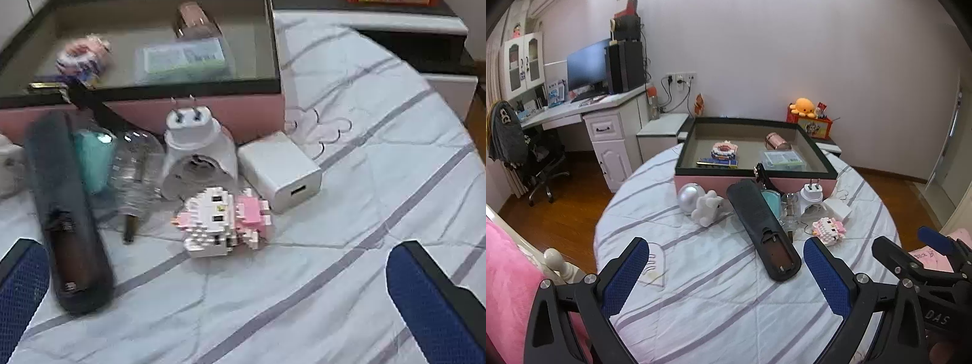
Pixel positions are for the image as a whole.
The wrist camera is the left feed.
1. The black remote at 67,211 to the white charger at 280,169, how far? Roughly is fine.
approx. 6 inches
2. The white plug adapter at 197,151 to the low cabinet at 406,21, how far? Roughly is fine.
approx. 44 inches
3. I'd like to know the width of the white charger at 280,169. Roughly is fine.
approx. 2 inches
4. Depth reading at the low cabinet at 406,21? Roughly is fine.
approx. 45 inches
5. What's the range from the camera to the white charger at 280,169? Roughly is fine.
approx. 11 inches
